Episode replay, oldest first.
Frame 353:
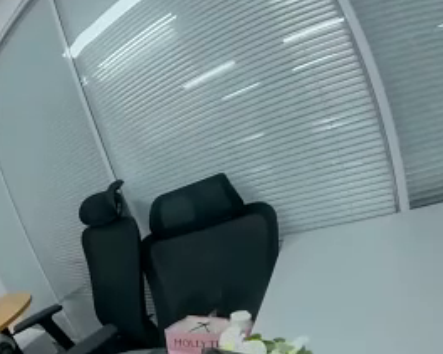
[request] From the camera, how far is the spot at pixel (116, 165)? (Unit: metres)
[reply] 1.126 m
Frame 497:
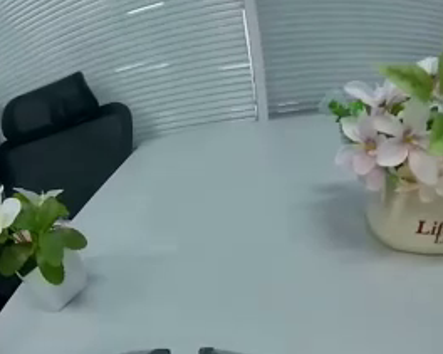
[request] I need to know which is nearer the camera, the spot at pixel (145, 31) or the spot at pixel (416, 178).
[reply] the spot at pixel (416, 178)
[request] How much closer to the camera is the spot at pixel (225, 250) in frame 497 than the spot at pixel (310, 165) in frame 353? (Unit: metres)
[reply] 0.558 m
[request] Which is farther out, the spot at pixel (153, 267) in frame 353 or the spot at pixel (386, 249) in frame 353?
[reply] the spot at pixel (153, 267) in frame 353
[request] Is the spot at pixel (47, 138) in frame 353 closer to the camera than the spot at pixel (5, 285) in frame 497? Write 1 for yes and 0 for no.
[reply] 0
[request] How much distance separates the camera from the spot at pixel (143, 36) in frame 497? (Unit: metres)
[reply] 0.759 m
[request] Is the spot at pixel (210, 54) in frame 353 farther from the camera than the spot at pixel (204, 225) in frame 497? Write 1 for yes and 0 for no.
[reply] 1
